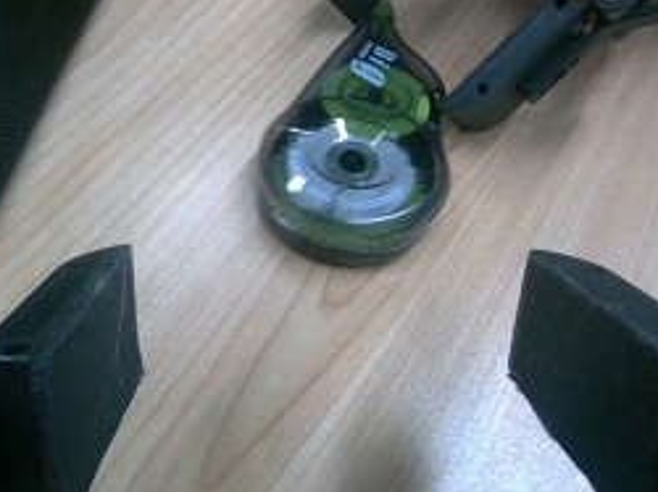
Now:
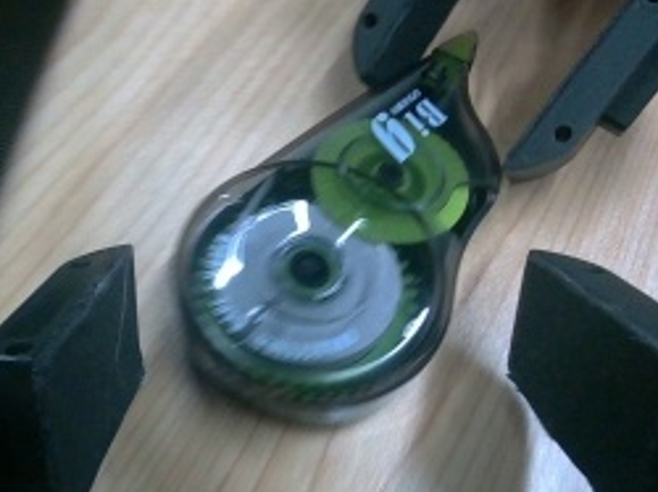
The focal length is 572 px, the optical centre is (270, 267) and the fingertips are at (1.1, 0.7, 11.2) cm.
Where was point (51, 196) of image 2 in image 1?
[56, 174]
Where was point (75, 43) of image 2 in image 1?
[85, 59]
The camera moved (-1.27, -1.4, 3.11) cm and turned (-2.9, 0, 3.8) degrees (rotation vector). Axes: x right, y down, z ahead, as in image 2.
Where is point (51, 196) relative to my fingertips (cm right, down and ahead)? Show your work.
Same point in image 1: (56, 174)
Lens distortion: small
Without the rotation = (56, 174) rotated by (2.9, 0, -3.8) degrees = (47, 159)
Shift in y = 159 - 196 = -37 px
Pixels from centre = 159 - 267 = -108 px
Depth = (focal length · move down - pixels from centre · move ahead) / shift = (572 · (-1.4) - (-108) · 3.11) / (-37) = (-800.8 - (-335.88)) / (-37) = -464.92 / (-37) = 12.6 cm
Right of the camera = (x - centre x) · depth / focal length = (51 - 270) · 12.6 / 572 = -4.8 cm
Down from the camera = (y - centre y) · depth / focal length = (196 - 267) · 12.6 / 572 = -1.6 cm
Offset = (right, down, depth) - fingertips = (-4.8, -1.6, 12.6) - (1.1, 0.7, 11.2) = (-5.9, -2.3, 1.4) cm
Between the fingers? no
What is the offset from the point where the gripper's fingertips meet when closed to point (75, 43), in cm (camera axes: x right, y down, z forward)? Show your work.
Same point in image 1: (85, 59)
Lens distortion: small
Without the rotation = (85, 59) rotated by (2.9, 0, -3.8) degrees = (67, 39)
Shift in x = 67 - 75 = -8 px, too small to triangulate
Depth by eye ≈ 14.7 cm
Right of the camera = (x - centre x) · depth / focal length = (75 - 270) · 14.7 / 572 = -5.0 cm
Down from the camera = (y - centre y) · depth / focal length = (43 - 267) · 14.7 / 572 = -5.8 cm
Offset = (right, down, depth) - fingertips = (-5.0, -5.8, 14.7) - (1.1, 0.7, 11.2) = (-6.1, -6.5, 3.5) cm
Between the fingers? no
